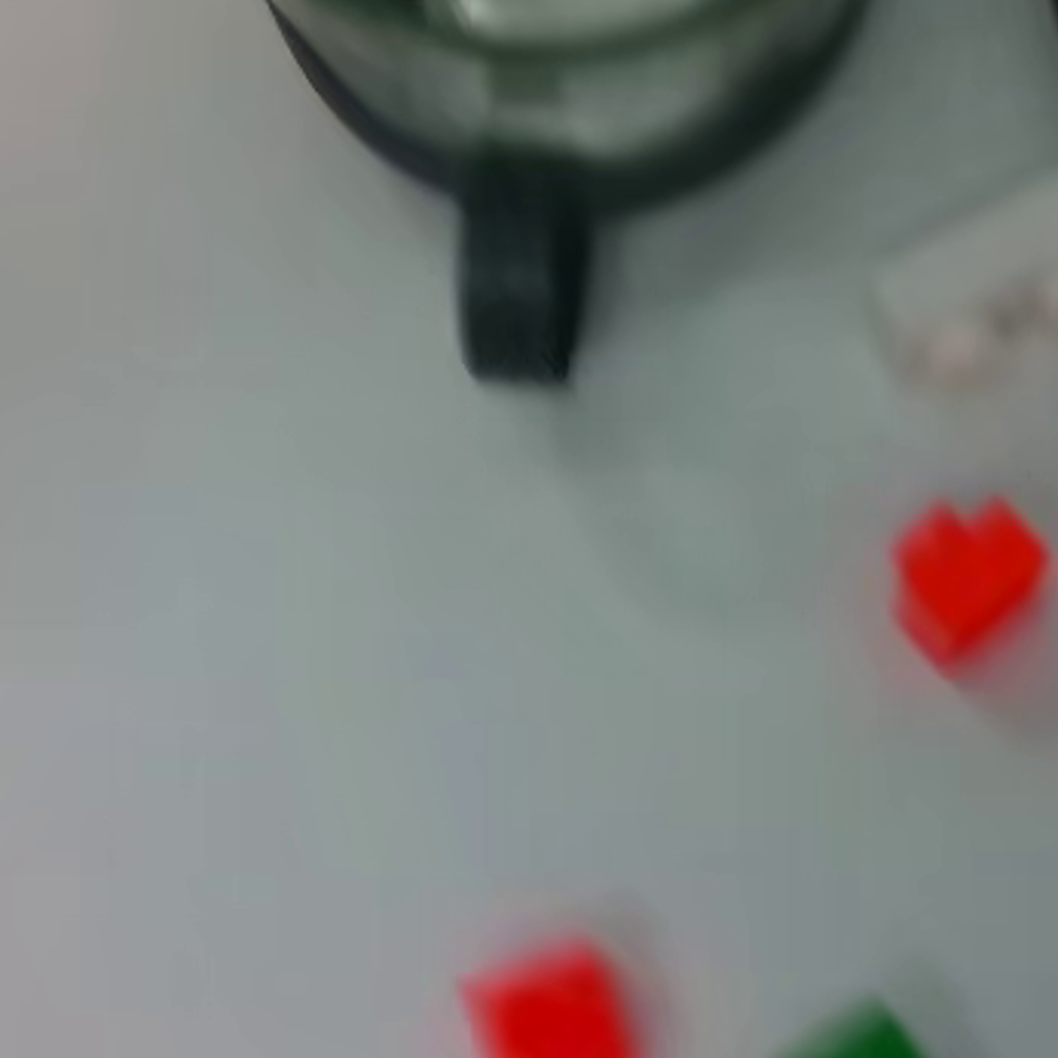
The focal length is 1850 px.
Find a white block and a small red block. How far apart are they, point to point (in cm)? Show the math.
White block: at (1007, 276), depth ≈ 23.5 cm
Small red block: at (551, 1025), depth ≈ 21.9 cm
Difference in the image plane ≈ 10.8 cm
Depth difference = 23.5 - 21.9 = 1.6 cm
Distance = √(difference in the image plane² + depth difference²) = √(10.8² + 1.6²) = 10.9 cm
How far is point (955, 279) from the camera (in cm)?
23.5
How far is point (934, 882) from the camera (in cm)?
22.2
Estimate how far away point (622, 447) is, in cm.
23.4
